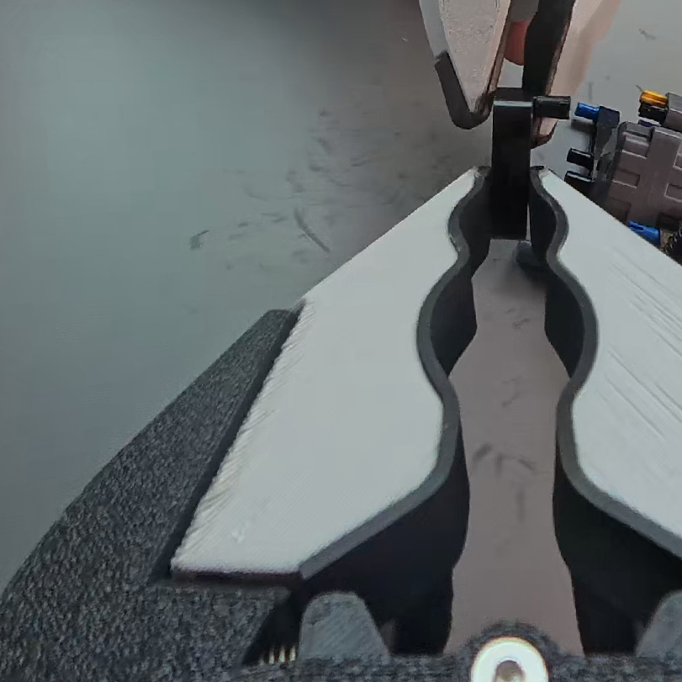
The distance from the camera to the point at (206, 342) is 20.0 cm.
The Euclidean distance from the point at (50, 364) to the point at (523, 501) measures 12.6 cm.
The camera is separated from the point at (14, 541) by 18.3 cm.
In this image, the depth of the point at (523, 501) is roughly 17.9 cm.
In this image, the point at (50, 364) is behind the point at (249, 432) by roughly 11.6 cm.
